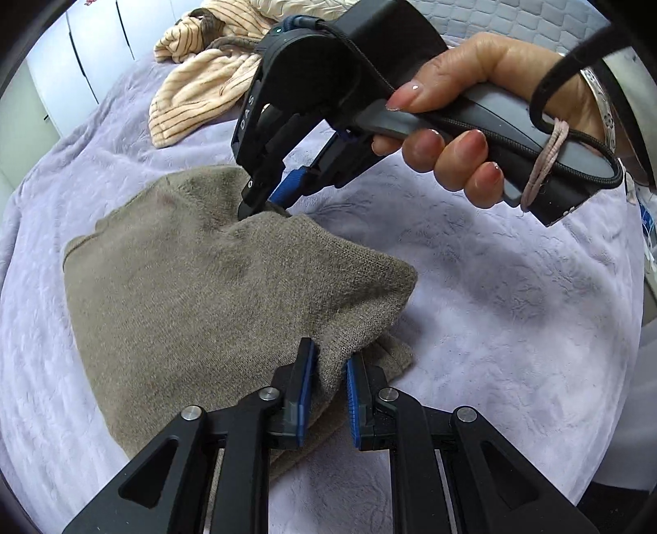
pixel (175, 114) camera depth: 12.0 inches
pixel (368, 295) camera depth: 5.1 inches
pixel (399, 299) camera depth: 5.1 inches
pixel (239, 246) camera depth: 6.2 inches
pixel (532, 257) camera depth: 7.8 inches
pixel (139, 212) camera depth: 6.5 inches
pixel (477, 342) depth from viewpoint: 6.6 inches
